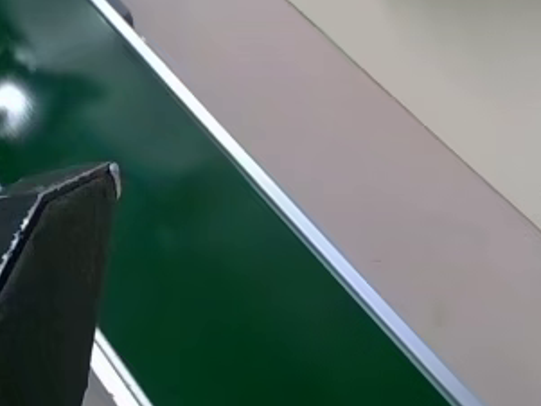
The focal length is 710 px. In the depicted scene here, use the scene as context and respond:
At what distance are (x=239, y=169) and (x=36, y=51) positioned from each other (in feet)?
0.336

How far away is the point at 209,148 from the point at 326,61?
0.140 m

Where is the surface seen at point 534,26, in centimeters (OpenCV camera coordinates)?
(16.0, -10.8, 42.1)

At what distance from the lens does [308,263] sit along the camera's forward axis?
25.2cm

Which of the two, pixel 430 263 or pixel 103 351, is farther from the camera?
pixel 430 263

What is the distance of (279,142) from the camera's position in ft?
1.170

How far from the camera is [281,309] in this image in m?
0.242

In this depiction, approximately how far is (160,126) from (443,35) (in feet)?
0.677

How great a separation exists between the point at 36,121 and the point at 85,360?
0.671 feet

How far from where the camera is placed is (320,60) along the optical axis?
0.391 metres

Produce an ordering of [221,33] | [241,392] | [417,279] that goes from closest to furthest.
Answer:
[241,392] < [417,279] < [221,33]

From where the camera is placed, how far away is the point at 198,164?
0.271 m

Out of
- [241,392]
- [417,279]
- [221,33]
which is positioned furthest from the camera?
[221,33]

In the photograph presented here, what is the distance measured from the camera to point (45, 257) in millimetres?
74

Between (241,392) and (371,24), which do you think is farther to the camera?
(371,24)

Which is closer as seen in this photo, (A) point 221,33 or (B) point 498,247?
(B) point 498,247

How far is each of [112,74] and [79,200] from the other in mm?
216

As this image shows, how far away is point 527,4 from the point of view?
1.410 ft

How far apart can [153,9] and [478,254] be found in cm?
22.2

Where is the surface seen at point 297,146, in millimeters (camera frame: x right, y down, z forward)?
(14, -29, 357)

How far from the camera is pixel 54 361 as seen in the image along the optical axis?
0.077 meters

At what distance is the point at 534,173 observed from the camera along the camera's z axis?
36.2 cm

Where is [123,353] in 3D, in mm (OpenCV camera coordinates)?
(-47, 47, 229)
